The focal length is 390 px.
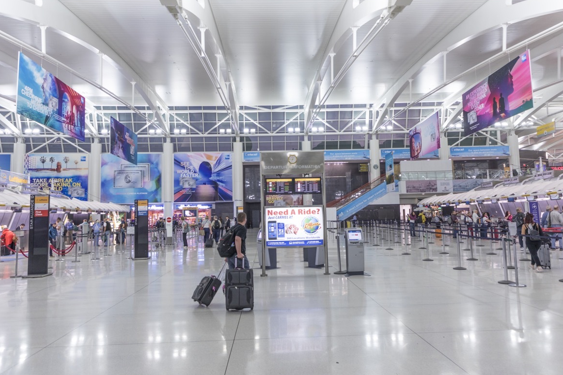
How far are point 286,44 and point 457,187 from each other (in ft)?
67.8

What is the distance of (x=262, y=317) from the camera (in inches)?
222

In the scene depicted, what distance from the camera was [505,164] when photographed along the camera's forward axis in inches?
1531

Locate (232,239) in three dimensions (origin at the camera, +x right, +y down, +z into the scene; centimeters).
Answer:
(-83, 89, 663)

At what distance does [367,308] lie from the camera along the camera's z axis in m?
6.01

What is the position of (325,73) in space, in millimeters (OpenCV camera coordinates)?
(2942, -7592, 25809)

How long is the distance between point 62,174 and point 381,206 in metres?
30.6

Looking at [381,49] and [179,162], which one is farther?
[179,162]

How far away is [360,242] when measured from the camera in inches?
371

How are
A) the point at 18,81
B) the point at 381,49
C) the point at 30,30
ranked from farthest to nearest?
1. the point at 381,49
2. the point at 30,30
3. the point at 18,81

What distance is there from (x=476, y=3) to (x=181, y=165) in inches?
1068

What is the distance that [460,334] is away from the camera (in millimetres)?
4628

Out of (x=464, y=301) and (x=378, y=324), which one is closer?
(x=378, y=324)

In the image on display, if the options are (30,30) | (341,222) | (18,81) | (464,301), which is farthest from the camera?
(341,222)

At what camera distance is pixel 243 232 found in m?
6.60

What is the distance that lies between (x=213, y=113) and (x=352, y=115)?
13684mm

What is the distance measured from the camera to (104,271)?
37.1 feet

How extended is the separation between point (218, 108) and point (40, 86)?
23.8m

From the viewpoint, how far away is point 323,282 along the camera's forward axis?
8.47 m

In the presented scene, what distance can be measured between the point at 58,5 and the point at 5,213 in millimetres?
11893

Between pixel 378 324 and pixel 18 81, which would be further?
pixel 18 81

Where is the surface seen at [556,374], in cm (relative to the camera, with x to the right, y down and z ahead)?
(241, 164, 342)

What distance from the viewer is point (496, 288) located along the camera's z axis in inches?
292
